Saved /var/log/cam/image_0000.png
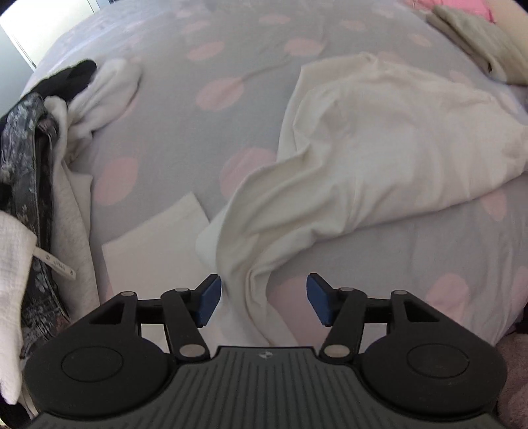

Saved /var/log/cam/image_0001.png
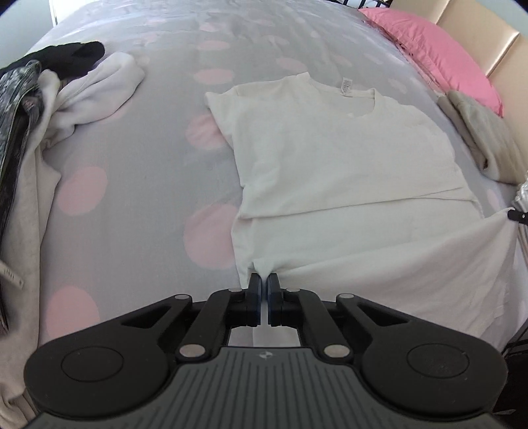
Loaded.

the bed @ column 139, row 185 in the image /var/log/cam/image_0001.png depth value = 25.5 centimeters
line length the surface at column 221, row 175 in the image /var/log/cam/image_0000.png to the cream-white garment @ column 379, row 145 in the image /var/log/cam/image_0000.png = 18.0 centimeters
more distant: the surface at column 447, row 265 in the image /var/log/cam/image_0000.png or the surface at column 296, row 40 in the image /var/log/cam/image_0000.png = the surface at column 296, row 40 in the image /var/log/cam/image_0000.png
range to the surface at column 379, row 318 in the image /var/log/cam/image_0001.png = 8.0 centimeters
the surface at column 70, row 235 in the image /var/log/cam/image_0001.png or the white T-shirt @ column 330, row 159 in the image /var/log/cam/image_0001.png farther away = the white T-shirt @ column 330, row 159 in the image /var/log/cam/image_0001.png
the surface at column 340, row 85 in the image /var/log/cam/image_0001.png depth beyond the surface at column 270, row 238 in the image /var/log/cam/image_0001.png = 19.6 centimeters
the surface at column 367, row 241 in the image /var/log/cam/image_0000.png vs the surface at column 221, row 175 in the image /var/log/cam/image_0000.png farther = the surface at column 221, row 175 in the image /var/log/cam/image_0000.png
